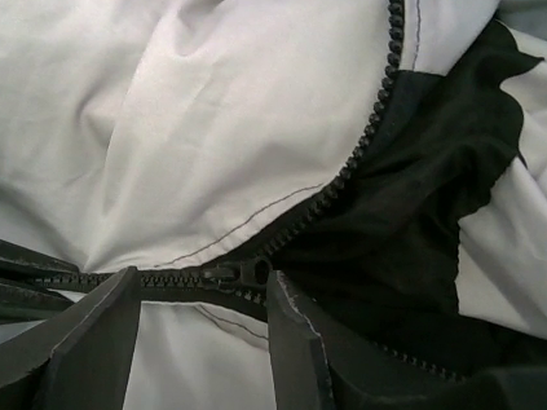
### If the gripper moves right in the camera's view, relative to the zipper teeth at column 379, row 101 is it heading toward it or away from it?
Toward it

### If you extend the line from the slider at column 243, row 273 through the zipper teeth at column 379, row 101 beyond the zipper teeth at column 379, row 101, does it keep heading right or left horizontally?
Right

